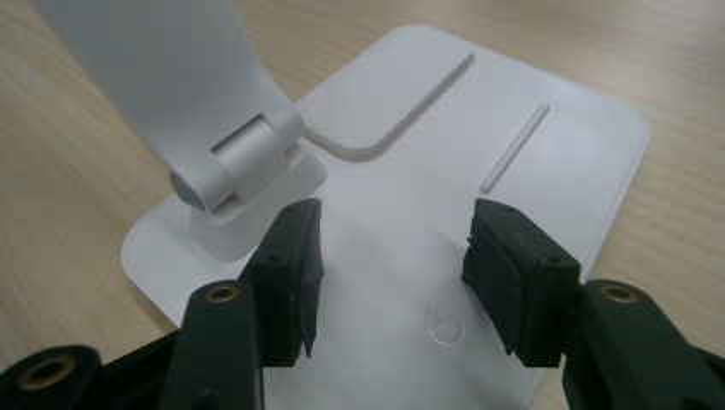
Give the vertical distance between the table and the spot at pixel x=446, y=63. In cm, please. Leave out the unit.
2.1

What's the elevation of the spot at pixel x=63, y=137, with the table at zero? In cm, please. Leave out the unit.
0.0

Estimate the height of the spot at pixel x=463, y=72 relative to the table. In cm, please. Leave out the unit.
1.8

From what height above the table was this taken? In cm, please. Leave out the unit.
11.4

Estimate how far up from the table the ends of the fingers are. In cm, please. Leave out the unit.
2.0

